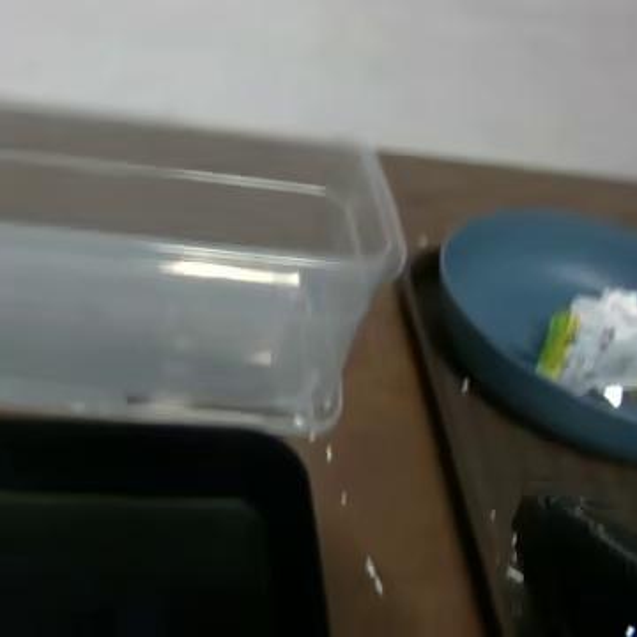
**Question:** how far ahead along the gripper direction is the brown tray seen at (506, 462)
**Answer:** 0.159 metres

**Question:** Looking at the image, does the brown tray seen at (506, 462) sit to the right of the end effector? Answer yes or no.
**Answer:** yes

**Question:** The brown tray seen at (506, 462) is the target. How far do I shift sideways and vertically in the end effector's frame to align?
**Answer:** right: 0.134 metres and down: 0.121 metres

